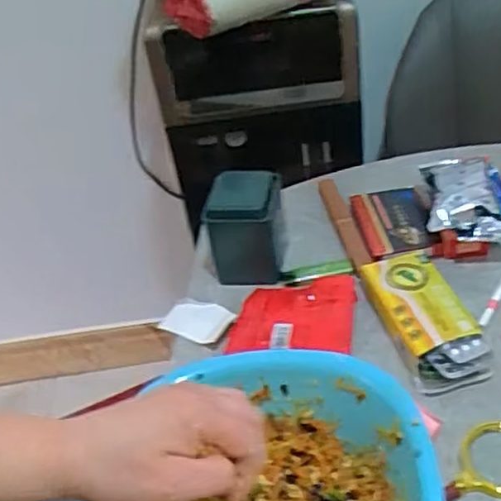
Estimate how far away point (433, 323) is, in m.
0.66
